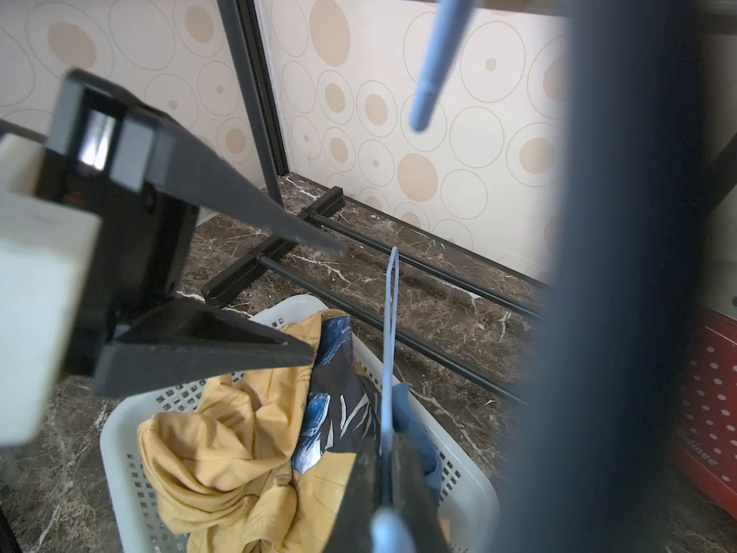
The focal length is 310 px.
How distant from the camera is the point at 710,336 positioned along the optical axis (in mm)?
308

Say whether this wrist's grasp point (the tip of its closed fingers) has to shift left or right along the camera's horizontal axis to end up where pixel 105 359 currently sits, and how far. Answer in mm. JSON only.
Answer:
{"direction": "left", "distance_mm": 95}

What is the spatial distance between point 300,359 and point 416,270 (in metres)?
0.502

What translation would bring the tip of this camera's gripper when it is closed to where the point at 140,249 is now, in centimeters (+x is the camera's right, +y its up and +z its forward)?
(-8.8, 5.9, 2.1)

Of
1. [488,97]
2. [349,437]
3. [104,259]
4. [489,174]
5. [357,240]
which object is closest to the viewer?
[104,259]

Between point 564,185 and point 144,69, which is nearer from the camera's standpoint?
point 564,185

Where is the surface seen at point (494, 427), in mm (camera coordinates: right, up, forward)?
(178, -197, 423)

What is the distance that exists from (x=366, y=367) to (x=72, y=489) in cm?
37.9

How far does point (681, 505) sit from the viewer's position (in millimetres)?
354

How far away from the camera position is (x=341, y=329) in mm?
394

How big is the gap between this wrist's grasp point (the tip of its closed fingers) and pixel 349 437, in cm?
17.5

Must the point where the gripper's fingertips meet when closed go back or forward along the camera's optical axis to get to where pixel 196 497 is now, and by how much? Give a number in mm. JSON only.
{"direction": "forward", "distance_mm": 141}

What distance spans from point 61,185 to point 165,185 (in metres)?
0.032

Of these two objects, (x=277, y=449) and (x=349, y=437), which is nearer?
(x=349, y=437)

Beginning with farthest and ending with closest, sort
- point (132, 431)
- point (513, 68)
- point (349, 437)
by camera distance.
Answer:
point (513, 68), point (132, 431), point (349, 437)

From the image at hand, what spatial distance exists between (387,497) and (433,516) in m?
0.012

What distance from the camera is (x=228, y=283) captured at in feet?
1.875

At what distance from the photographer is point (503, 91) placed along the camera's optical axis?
19.33 inches

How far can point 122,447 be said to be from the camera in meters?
0.328

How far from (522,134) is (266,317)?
49.2 centimetres

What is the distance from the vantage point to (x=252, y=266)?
60.4 centimetres

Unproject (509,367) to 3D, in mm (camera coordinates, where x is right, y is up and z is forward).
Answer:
(227, -135, 483)

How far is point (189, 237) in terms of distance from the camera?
0.154m

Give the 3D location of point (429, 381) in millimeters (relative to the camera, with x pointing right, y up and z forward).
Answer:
(95, -151, 471)

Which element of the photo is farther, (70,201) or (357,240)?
(357,240)

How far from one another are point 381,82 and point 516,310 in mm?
484

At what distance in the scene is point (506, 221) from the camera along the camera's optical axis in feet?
2.003
